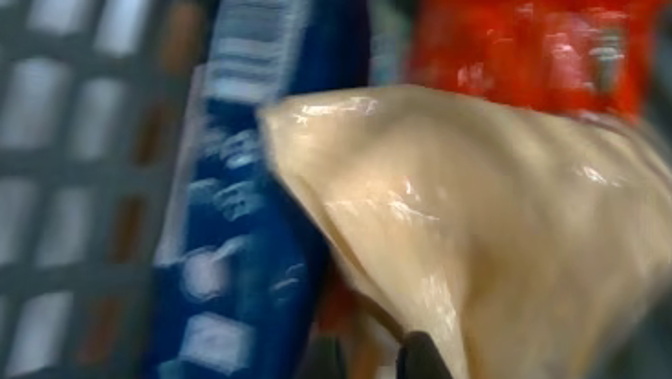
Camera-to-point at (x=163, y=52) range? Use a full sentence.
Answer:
Along the camera's viewing axis, the point at (x=163, y=52) is 23.3 centimeters out.
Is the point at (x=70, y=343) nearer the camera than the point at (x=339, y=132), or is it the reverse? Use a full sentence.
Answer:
From the camera's viewpoint, the closer of the point at (x=70, y=343) and the point at (x=339, y=132) is the point at (x=339, y=132).
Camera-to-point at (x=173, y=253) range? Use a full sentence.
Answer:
The point at (x=173, y=253) has a depth from the camera of 21.9 centimeters.
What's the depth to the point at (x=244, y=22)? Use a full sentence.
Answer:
Relative to the camera, the point at (x=244, y=22) sits at a depth of 20.8 centimeters.
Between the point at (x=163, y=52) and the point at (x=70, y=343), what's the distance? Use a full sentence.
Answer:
Going straight from the point at (x=163, y=52) to the point at (x=70, y=343) covers 11.3 centimeters.
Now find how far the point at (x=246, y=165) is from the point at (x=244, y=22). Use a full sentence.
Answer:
The distance separating the point at (x=244, y=22) and the point at (x=246, y=165) is roughly 5.0 centimeters.
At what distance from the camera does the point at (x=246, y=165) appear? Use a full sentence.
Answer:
Along the camera's viewing axis, the point at (x=246, y=165) is 20.5 centimeters out.
